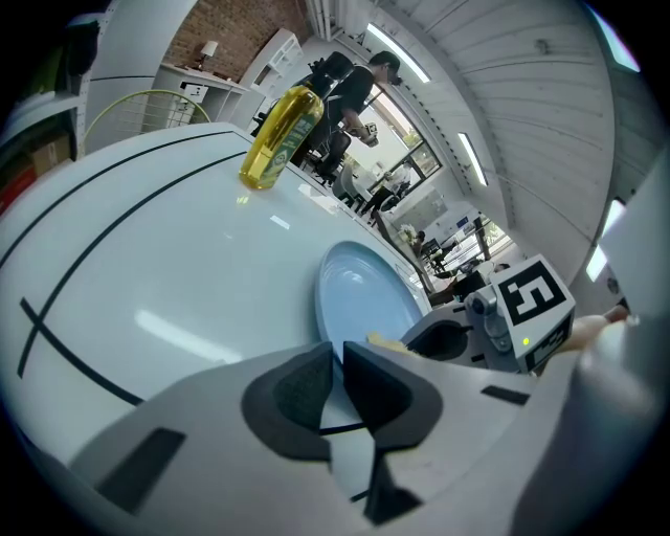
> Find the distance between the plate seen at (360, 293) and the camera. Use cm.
Approximately 23.6 cm.
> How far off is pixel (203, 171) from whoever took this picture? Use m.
Approximately 0.151 m.
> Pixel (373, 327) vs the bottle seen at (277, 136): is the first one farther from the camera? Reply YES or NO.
YES.
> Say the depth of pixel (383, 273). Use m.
Approximately 0.302 m.
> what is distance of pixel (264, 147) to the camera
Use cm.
Approximately 16.5 cm.
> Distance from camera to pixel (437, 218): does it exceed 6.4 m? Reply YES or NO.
NO.
